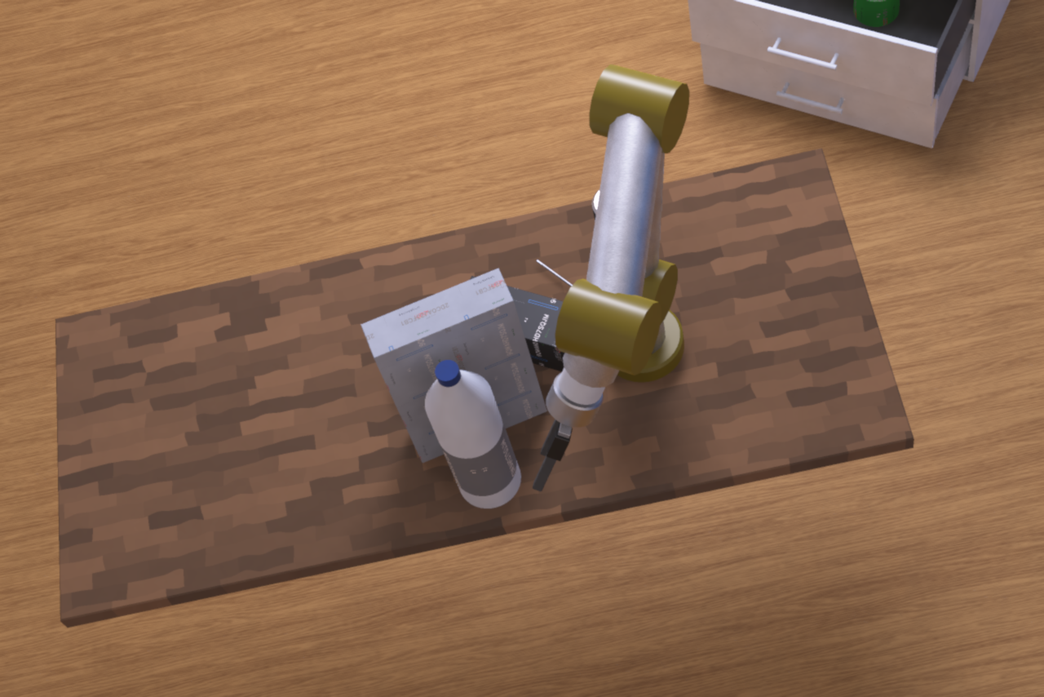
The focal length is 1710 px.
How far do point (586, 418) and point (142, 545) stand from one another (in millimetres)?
727

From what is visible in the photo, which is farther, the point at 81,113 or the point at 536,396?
the point at 81,113

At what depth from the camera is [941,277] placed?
10.391 feet

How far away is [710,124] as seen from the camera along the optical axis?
3425 millimetres

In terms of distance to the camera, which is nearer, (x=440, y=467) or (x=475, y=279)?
(x=475, y=279)

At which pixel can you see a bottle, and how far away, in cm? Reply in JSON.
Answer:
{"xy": [472, 436], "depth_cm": 216.8}

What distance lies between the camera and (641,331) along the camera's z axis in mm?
1946

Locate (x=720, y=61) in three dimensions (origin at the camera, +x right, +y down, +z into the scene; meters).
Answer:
(0.392, -0.567, 3.374)

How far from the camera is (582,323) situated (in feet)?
6.41

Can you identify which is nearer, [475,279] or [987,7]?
[475,279]

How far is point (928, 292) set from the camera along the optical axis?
3155 millimetres

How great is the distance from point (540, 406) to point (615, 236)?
457 millimetres

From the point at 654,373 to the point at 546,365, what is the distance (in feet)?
0.52

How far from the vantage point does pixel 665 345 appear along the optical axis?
94.25 inches

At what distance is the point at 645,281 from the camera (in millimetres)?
2245

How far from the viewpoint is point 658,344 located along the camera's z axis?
7.822 ft

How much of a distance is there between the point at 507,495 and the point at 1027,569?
1027mm

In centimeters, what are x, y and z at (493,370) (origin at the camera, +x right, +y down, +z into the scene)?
(-3.8, 2.9, 227.0)
